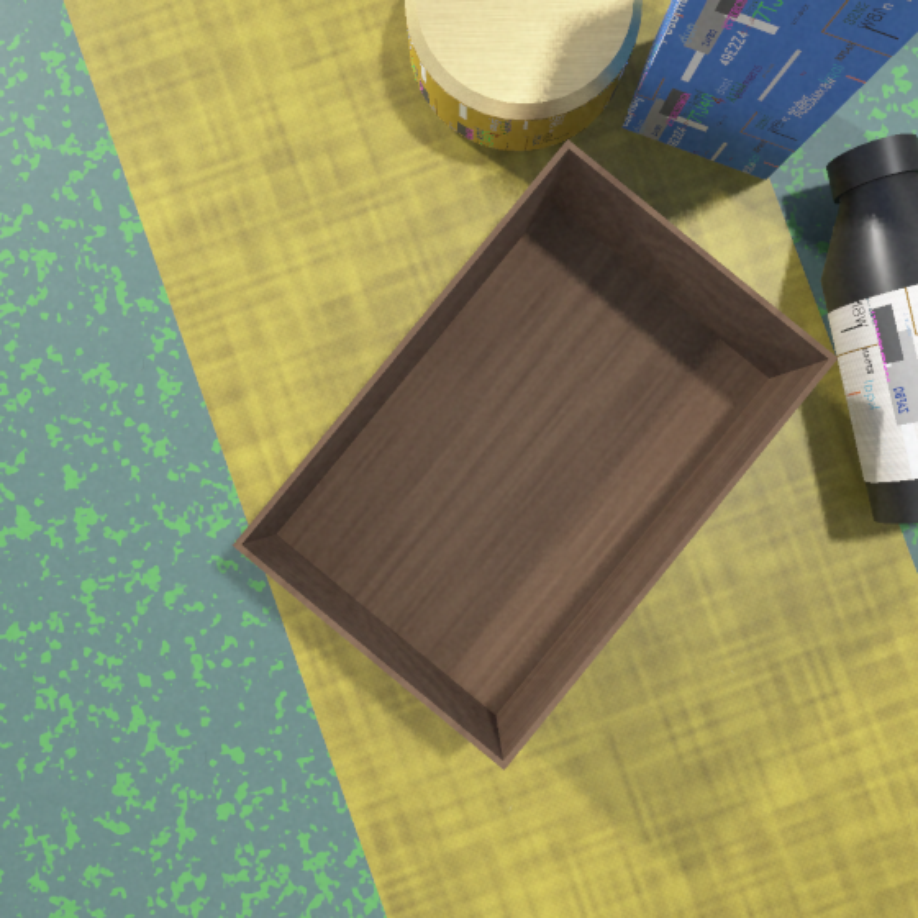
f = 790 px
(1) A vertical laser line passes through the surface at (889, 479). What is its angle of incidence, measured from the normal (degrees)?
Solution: Around 72 degrees.
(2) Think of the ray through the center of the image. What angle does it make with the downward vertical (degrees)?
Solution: Around 2 degrees.
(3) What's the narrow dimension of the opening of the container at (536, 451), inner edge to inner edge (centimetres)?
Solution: Around 11.0 centimetres.
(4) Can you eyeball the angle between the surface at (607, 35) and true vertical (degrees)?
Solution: Around 90 degrees.
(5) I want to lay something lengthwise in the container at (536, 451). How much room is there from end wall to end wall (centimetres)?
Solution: Around 16.8 centimetres.
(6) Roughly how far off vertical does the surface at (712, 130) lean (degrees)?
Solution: Around 0 degrees.
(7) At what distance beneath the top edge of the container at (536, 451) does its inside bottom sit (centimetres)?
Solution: Around 5.0 centimetres.
